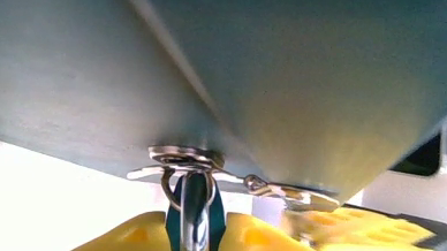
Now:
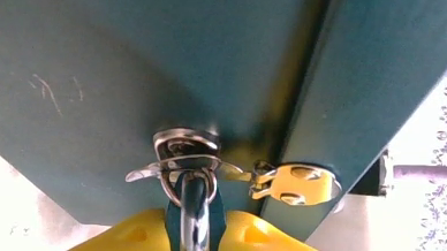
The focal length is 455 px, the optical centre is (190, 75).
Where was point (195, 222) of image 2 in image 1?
moved
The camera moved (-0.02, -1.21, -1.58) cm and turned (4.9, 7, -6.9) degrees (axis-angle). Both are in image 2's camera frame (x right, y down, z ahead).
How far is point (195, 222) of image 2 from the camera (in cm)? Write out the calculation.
In image 1: it moved, so can't triangulate
Depth ≈ 7.4 cm
